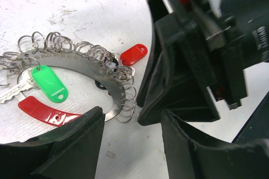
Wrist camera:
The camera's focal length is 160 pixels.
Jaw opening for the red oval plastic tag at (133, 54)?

about 2.3 cm

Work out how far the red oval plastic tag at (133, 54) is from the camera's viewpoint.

about 23.5 cm

